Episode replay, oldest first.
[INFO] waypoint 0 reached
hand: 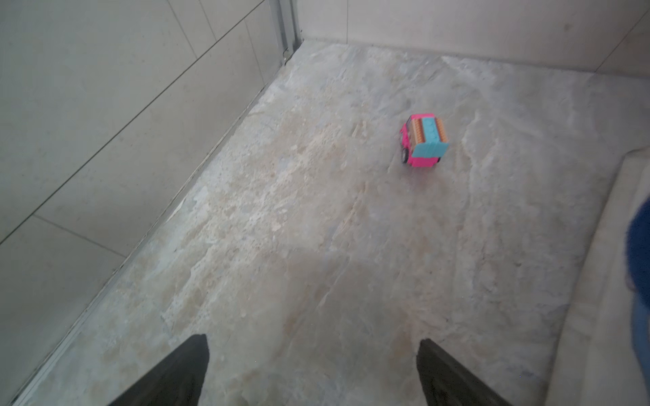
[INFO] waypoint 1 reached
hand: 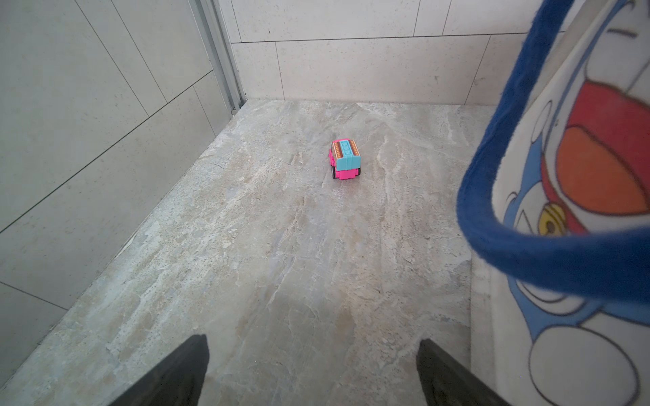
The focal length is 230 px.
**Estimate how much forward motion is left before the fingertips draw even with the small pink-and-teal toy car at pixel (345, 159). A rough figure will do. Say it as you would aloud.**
Sixteen centimetres

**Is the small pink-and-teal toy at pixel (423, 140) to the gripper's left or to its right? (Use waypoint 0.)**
Right

